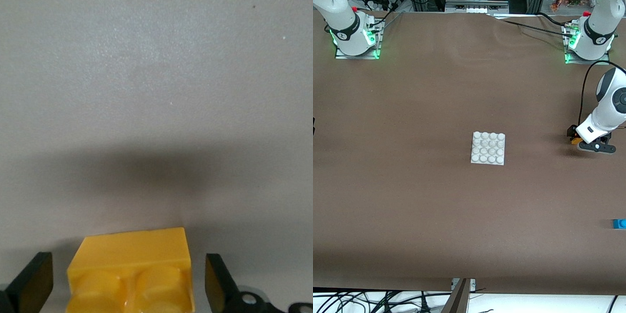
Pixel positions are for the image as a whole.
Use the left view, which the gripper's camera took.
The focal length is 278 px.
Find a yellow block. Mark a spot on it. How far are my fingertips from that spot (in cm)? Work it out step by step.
Where the fingertips would meet: pixel (130, 260), depth ≈ 16.4 cm
Yellow block: pixel (130, 267), depth ≈ 13.4 cm
Ahead = object depth - fingertip depth = 13.4 - 16.4 = -3.0 cm
Right of the fingertips ≈ 0.2 cm
Down from the fingertips ≈ -0.8 cm
Total distance = sqrt(ahead^2 + right^2 + down^2) = sqrt((-3.0)^2 + 0.2^2 + (-0.8)^2) = 3.1 cm
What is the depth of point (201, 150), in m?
0.163
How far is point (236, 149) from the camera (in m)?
0.162
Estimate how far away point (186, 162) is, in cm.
16.4
